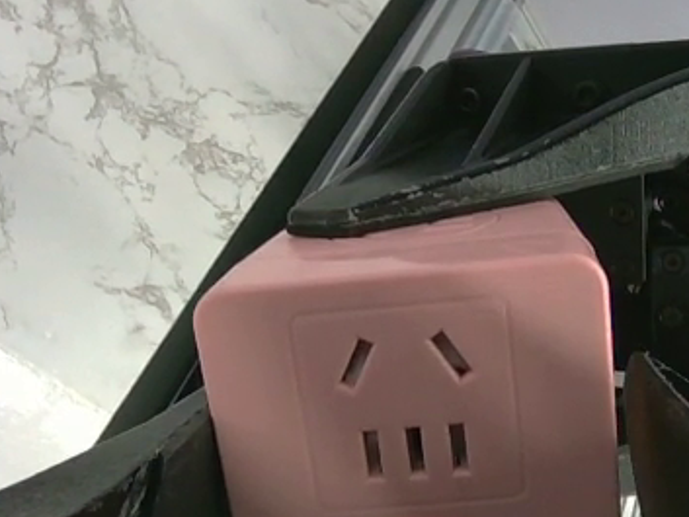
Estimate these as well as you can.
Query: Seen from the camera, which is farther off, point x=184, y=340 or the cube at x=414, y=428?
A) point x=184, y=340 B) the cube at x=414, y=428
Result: A)
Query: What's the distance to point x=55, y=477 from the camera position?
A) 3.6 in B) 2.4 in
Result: A)
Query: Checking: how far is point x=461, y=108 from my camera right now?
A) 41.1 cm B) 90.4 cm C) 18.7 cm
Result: C)
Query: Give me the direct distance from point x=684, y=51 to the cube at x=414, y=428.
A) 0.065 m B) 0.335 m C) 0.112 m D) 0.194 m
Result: C)
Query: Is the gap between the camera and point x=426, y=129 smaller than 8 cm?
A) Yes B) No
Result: B)
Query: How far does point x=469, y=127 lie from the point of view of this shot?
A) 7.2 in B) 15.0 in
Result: A)
